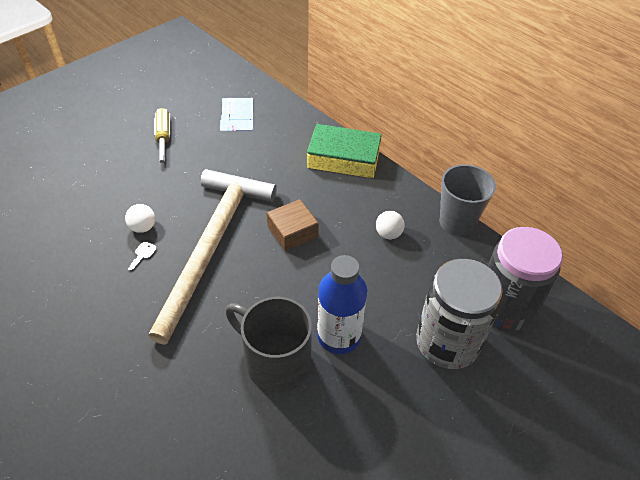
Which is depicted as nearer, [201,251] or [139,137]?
[201,251]

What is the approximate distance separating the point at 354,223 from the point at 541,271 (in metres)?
0.287

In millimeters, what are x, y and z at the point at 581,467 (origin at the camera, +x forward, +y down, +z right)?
(652, 247, 283)

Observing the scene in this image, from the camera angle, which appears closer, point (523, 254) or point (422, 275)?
point (523, 254)

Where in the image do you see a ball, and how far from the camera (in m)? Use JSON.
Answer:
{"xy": [390, 225], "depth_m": 0.823}

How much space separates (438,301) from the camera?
0.650 meters

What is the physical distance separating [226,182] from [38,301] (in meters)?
0.299

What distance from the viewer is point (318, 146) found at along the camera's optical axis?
92.2cm

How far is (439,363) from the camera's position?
0.715 meters

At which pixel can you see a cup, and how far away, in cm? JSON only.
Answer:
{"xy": [465, 187], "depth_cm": 85.9}

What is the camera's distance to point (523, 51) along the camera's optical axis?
3.591 ft

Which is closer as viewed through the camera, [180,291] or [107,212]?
[180,291]

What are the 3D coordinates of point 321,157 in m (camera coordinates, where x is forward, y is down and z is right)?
(0.918, -0.126, 0.002)

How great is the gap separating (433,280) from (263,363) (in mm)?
210

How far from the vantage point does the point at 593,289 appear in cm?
127.3

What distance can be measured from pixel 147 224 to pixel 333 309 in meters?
0.319

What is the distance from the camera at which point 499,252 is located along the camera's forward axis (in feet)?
2.282

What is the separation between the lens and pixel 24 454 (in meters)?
0.649

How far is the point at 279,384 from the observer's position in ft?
2.246
